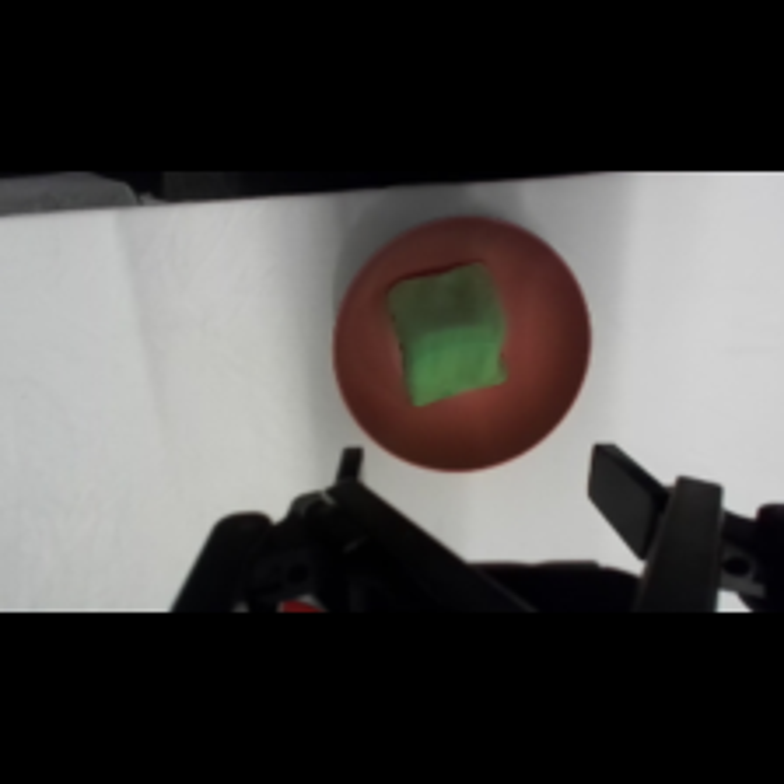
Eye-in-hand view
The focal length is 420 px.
> How wide does the hand have to open to take the green triangle? In m, please. Round it. Leave out the unit.
0.08
> Camera distance of the green triangle? In m, please. Round it. Leave out the unit.
0.29
> How far is the pink bowl from me, looking through this camera? In m, please. Round it. Leave out the unit.
0.31
